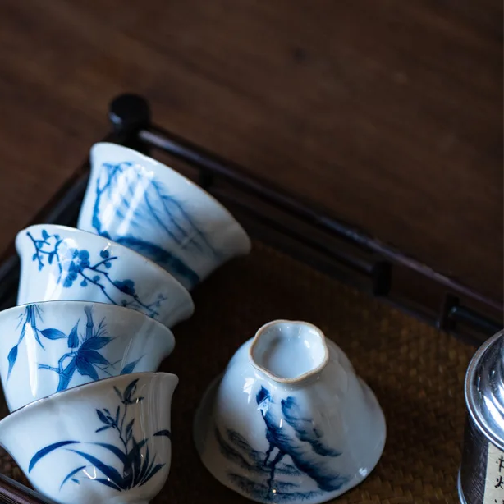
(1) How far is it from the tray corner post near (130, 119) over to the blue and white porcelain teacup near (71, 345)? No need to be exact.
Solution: About 14 cm
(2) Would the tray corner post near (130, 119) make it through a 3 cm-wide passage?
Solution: Yes
